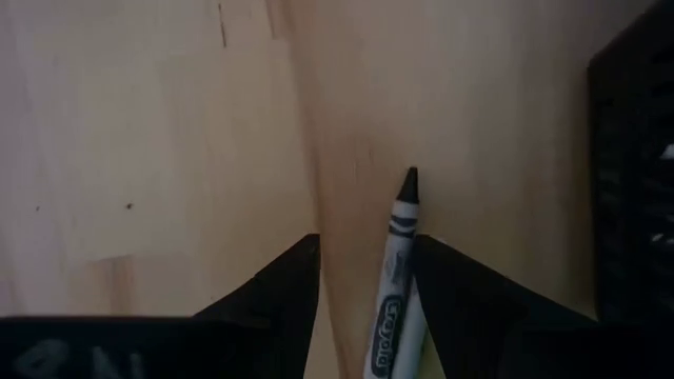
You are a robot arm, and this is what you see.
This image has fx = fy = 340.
Operator: camera to the point at 265,237 distance pls
Use inches. Return JSON.
Robot: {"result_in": 4.7}
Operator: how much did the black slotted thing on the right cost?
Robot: Can't tell its price from the photo.
Operator: What distance is the point @ 393,283 from the camera at (inches)? Return JSON.
Robot: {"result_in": 4.4}
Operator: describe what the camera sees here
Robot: A dim close-up of a light wooden surface with a white-wrapped, black-tipped crayon between two dark gripper fingers, and part of a black slotted object at the right edge.
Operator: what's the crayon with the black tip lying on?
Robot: a wooden surface
